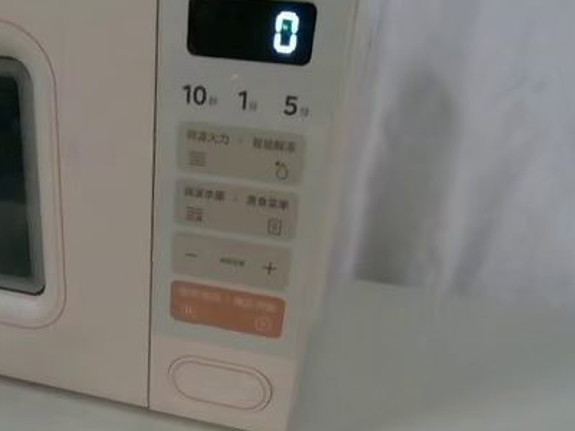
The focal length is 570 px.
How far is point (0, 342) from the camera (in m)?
0.34
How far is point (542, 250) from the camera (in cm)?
57.6
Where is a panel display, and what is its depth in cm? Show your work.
Location: (250, 29)
Edge pixels: (189, 24), (313, 34)
Size in pixels = sqrt((313 - 189)^2 + (34 - 24)^2) = 124 px
Actual size ≈ 5.1 cm
Distance from the camera = focal length * actual size / size in pixels = 570 * 5.1 / 124 = 23.4 cm
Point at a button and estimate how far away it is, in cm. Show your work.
Location: (209, 381)
Edge pixels: (170, 373), (270, 393)
Size in pixels = sqrt((270 - 170)^2 + (393 - 373)^2) = 102 px
Actual size ≈ 5.6 cm
Distance from the camera = focal length * actual size / size in pixels = 570 * 5.6 / 102 = 31.3 cm
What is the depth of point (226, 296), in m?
0.28
